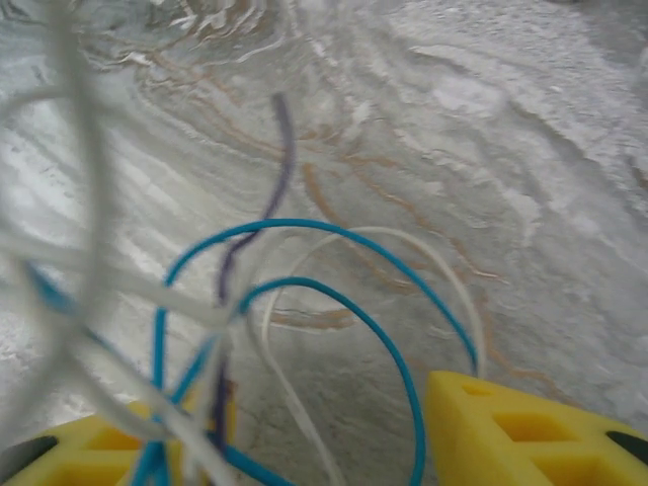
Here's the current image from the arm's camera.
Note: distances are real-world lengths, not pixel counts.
pixel x=114, y=65 / pixel x=512, y=293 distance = 0.157 m
pixel x=433, y=260 z-depth = 0.118 m
pixel x=70, y=173 camera depth = 0.131 m
pixel x=405, y=123 distance from lens = 0.133 m
